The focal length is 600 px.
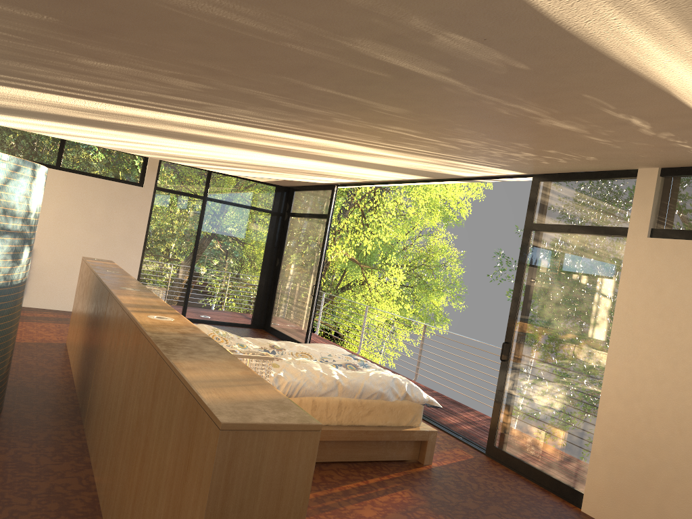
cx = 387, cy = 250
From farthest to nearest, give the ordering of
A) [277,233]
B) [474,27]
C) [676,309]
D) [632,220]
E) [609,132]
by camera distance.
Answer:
[277,233] → [632,220] → [676,309] → [609,132] → [474,27]

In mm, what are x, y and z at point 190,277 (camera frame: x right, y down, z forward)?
(-3172, 431, 9589)

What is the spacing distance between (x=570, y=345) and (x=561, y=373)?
0.23 metres

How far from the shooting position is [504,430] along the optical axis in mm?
5041

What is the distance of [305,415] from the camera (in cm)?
186

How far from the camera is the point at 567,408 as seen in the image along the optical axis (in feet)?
14.8

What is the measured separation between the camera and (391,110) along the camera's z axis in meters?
2.33

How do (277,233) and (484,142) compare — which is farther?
(277,233)

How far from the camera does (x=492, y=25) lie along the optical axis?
1.25 metres

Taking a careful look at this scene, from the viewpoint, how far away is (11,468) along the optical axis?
3.31 m

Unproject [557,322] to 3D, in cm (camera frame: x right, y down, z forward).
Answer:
(134, 57, 474)

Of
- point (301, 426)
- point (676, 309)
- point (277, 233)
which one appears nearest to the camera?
point (301, 426)

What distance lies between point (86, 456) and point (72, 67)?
2.73 m

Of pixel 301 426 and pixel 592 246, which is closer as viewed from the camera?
pixel 301 426

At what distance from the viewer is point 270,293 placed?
1029 cm

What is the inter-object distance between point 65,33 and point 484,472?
14.0 feet

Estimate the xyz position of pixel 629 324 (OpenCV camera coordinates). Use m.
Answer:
(1.68, 0.51, 4.14)

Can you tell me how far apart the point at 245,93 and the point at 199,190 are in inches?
310

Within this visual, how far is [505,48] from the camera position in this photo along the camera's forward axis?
4.65 feet

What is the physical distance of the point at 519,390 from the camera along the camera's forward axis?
16.3ft

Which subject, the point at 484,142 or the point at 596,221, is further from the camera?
the point at 596,221

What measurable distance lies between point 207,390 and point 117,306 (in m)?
2.03

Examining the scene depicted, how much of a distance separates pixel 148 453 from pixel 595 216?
355 cm
